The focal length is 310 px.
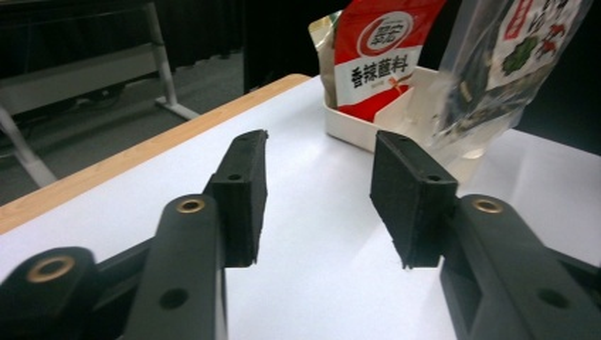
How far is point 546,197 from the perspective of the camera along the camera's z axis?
386mm

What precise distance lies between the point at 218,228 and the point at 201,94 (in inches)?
86.13

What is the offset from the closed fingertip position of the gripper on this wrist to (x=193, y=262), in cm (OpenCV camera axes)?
(-2.5, 2.3, -4.8)

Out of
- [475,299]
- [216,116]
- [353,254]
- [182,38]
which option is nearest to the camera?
[475,299]

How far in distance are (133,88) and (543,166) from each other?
2.32 meters

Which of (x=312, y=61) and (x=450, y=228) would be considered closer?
(x=450, y=228)

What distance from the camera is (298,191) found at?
1.242 feet

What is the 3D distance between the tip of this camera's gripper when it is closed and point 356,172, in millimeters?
313

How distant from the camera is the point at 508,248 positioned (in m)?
0.06

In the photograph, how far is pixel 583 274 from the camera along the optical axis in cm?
6.3

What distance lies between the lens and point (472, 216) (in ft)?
0.23

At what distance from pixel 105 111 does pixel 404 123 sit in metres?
1.94

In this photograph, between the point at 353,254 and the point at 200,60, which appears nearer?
the point at 353,254

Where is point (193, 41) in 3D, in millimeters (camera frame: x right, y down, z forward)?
(-833, -1001, 2382)

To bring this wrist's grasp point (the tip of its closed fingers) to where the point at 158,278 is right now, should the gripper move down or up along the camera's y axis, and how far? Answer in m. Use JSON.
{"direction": "down", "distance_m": 0.024}

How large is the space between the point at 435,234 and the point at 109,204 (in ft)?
1.21

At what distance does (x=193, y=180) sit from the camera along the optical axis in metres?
0.39

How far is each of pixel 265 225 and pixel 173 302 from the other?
28.2 centimetres

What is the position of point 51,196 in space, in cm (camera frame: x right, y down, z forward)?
(-30.1, 3.1, 36.9)

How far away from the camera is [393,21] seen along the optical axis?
0.39m

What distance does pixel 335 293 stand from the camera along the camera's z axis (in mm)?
274

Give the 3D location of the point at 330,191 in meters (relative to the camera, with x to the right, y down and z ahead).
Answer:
(0.038, 0.027, 0.381)

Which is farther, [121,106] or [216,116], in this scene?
[121,106]

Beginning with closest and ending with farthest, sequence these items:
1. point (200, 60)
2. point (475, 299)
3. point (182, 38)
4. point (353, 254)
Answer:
1. point (475, 299)
2. point (353, 254)
3. point (182, 38)
4. point (200, 60)

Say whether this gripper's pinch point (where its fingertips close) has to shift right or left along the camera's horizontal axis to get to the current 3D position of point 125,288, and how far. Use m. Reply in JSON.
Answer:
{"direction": "left", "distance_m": 0.041}

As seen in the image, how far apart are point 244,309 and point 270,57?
4.884 feet

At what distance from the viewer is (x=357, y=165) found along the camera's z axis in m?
0.42
